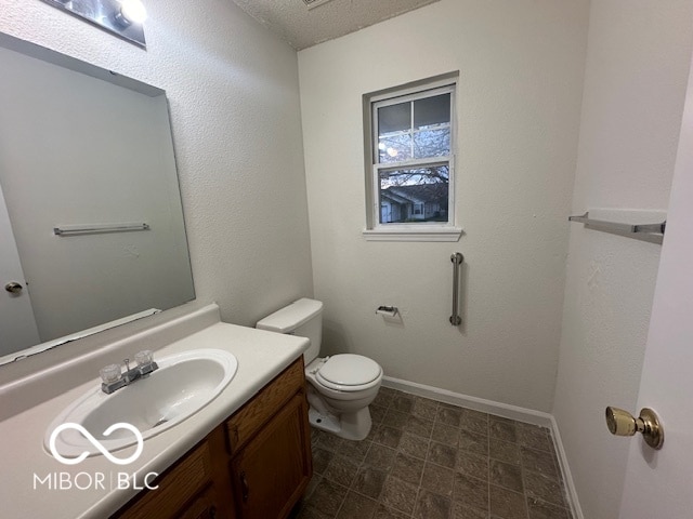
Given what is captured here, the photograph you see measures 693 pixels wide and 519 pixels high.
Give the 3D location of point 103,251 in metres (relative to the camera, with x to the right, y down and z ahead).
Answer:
(-0.91, -0.03, 1.02)

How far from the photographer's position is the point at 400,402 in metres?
1.95

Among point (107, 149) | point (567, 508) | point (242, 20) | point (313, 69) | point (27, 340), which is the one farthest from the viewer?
point (313, 69)

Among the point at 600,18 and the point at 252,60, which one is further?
the point at 252,60

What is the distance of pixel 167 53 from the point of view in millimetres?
1177

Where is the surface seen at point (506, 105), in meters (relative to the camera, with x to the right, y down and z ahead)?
(0.85, -0.82, 1.46)

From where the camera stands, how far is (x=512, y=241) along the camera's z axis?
1557mm

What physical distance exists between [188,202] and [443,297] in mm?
1554

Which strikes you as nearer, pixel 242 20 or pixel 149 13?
pixel 149 13

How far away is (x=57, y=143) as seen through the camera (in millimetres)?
905

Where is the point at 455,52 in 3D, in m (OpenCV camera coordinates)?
(0.60, -1.15, 1.52)

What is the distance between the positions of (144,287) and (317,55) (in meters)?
1.78

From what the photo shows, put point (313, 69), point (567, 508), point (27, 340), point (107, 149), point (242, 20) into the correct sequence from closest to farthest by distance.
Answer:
point (27, 340) < point (107, 149) < point (567, 508) < point (242, 20) < point (313, 69)

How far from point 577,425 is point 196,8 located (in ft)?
8.46

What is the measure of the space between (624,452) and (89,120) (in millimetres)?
2056

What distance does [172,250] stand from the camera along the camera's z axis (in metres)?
1.23

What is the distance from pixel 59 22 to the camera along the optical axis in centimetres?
89

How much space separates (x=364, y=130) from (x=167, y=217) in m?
1.30

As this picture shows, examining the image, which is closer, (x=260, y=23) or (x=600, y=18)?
(x=600, y=18)

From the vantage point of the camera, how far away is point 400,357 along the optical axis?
202cm

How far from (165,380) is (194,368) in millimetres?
97

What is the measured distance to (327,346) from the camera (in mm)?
2270

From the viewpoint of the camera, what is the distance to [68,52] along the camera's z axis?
91 cm
